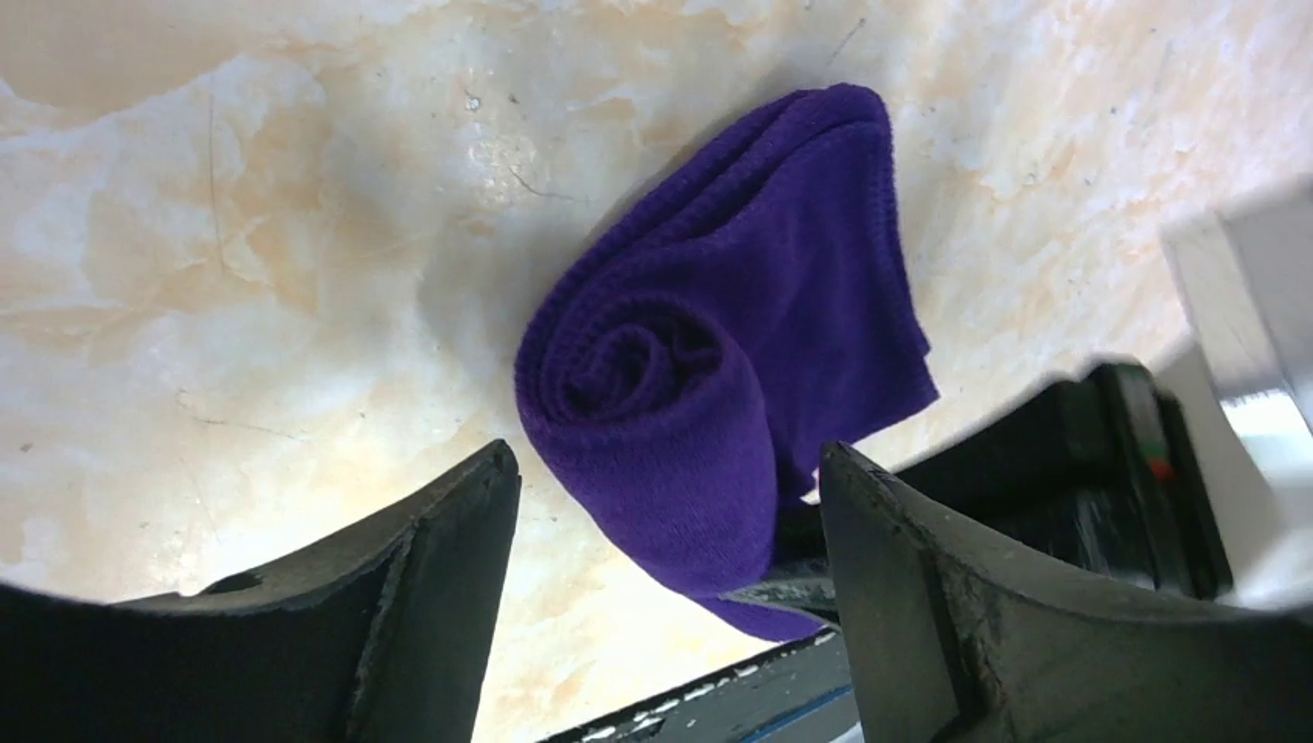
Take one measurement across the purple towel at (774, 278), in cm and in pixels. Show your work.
Actual size ≈ 15.6 cm
Edges: (630, 556), (871, 93)
Size in pixels = √((871 - 630)² + (556 - 93)²) = 522 px
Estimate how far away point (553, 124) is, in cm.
16.4
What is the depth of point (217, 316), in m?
0.14
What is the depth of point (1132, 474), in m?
0.14
